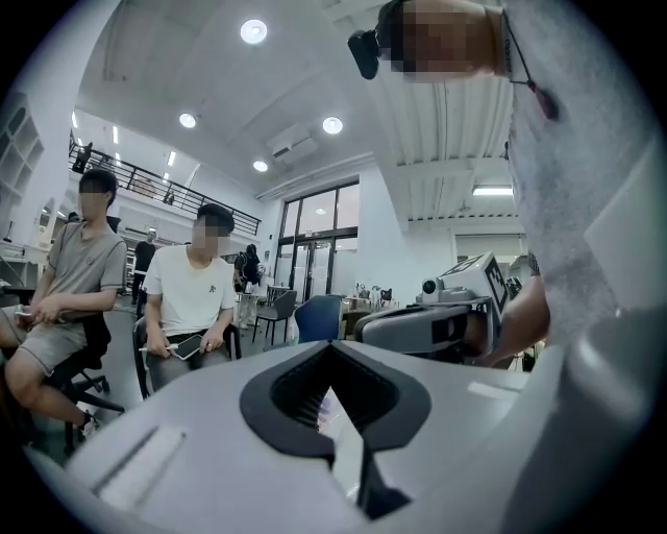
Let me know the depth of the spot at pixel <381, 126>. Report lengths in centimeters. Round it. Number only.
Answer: 114
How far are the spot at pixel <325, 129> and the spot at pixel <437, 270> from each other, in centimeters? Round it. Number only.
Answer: 455
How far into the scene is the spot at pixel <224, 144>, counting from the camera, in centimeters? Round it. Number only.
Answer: 414
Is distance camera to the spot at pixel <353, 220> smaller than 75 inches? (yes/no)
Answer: No.
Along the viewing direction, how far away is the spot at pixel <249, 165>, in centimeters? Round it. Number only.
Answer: 514
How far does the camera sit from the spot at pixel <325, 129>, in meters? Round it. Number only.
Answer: 3.49
